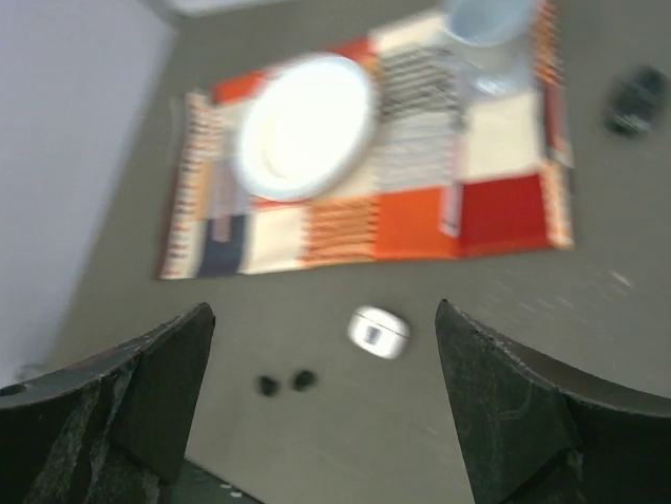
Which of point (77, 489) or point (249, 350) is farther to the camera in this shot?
point (249, 350)

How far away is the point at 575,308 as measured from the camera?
37.2 centimetres

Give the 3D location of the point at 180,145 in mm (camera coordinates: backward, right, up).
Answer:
(-691, -259, 179)

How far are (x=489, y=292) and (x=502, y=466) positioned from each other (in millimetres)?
337

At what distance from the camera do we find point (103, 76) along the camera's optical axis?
0.749 metres

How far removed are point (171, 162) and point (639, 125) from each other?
2.095 ft

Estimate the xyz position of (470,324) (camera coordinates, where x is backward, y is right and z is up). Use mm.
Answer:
(-118, 38, -21)

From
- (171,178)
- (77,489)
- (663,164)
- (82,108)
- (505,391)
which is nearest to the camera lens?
(77,489)

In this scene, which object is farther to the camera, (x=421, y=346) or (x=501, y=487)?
(x=421, y=346)

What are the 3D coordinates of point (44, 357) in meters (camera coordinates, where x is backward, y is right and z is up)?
(-0.707, -0.505, -0.183)

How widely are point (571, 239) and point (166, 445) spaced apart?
39.5cm

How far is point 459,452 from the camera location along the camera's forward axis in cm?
37.9

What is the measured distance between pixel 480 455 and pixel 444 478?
322mm

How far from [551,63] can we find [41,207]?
2.564 ft

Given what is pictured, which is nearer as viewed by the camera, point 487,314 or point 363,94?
point 487,314

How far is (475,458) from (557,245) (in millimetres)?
326

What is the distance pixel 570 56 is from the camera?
1.450ft

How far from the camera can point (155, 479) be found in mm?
100

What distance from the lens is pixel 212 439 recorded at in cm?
50.1

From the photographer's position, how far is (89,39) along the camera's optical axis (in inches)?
28.34

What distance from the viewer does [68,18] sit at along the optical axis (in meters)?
0.688

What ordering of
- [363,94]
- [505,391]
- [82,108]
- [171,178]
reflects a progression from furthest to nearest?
1. [82,108]
2. [171,178]
3. [363,94]
4. [505,391]

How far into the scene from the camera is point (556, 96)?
42.6 centimetres
